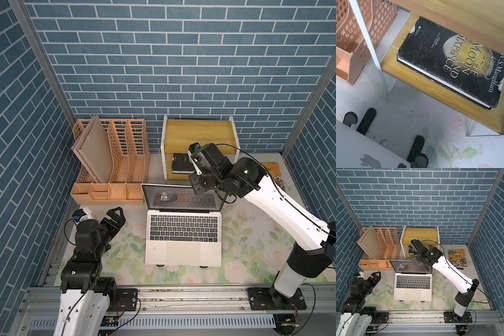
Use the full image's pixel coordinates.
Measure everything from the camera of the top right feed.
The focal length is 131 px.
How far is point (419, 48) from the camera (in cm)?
27.1
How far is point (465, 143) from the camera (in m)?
0.41
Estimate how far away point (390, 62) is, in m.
0.28
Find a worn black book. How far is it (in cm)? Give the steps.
Location: (453, 62)
Opposite edges: (406, 35), (500, 84)
Size in the image = sqrt((500 - 406)^2 + (84 - 35)^2) = 106 px
Real size ≈ 20.9 cm
Depth = focal length * real size / size in the image = 131 * 20.9 / 106 = 25.8 cm
